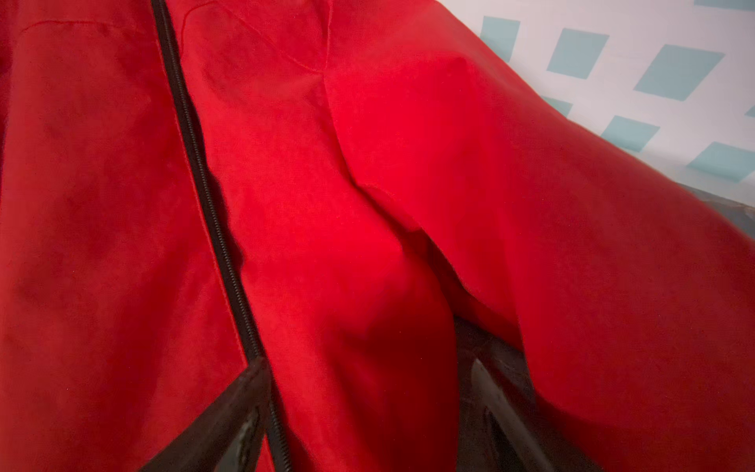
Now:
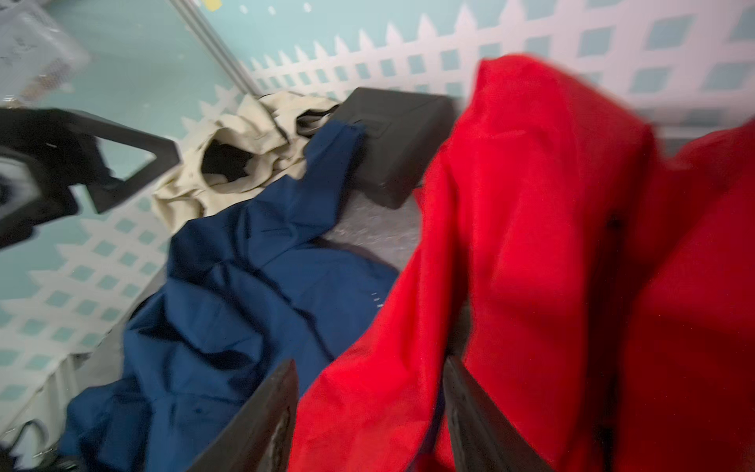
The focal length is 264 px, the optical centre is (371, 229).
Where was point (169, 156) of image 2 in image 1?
moved
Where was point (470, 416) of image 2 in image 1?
on the gripper
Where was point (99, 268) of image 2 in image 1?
out of view
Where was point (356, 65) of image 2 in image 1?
out of view
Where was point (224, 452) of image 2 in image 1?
on the gripper
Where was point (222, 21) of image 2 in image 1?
out of view
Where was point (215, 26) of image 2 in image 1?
out of view
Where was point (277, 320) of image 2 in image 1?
out of view
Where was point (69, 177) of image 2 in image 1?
out of view
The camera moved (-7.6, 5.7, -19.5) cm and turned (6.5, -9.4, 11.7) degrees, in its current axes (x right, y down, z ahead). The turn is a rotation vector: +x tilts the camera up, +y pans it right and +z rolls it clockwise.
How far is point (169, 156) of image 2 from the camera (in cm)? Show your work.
Match in image 1: it moved, so can't triangulate
Depth by eye ≈ 18.5 cm
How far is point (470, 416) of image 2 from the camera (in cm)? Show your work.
Match in image 1: it moves with the camera, so can't triangulate
Depth by eye ≈ 7.2 cm
